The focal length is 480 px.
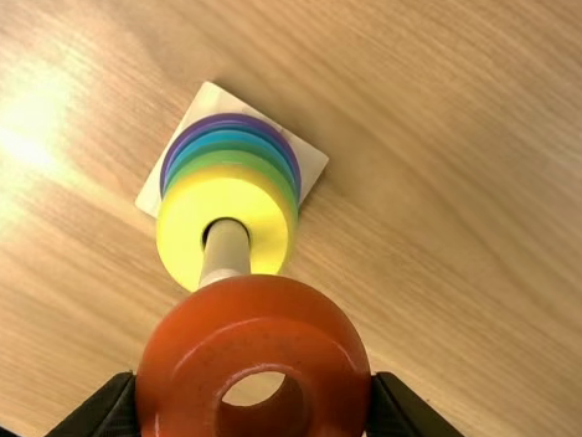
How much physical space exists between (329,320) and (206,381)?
0.024 meters

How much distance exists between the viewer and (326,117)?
29.7 centimetres

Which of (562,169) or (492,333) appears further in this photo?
(492,333)

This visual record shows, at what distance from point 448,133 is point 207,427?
0.886ft

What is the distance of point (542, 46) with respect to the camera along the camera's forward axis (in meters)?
0.303

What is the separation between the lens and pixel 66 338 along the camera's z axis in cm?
31.0

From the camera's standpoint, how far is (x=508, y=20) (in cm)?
29.7

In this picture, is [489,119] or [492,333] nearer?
[489,119]

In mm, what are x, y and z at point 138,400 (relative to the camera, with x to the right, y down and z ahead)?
(-27, 32, 82)

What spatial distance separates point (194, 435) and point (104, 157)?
240mm

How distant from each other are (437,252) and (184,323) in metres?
0.272

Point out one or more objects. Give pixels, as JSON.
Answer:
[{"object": "orange ring", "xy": [169, 378]}, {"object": "yellow ring", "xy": [190, 201]}]

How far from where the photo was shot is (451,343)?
346mm

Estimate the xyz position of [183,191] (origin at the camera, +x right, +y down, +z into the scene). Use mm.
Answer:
(-36, -9, 160)

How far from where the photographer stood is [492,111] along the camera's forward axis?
12.18 inches

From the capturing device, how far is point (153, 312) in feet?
1.028

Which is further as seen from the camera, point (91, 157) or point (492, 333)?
point (492, 333)

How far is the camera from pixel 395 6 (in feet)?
0.941
